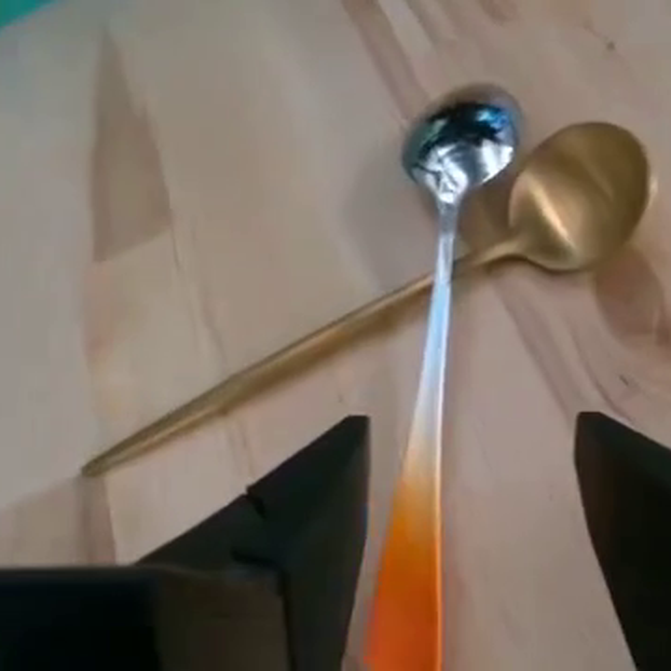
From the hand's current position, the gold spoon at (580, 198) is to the right.
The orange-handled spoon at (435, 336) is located 2.3 inches from the end effector's fingertips.
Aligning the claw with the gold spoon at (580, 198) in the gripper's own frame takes 1.3 inches right and 1.3 inches up.
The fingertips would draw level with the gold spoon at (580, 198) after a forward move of 2.6 inches.
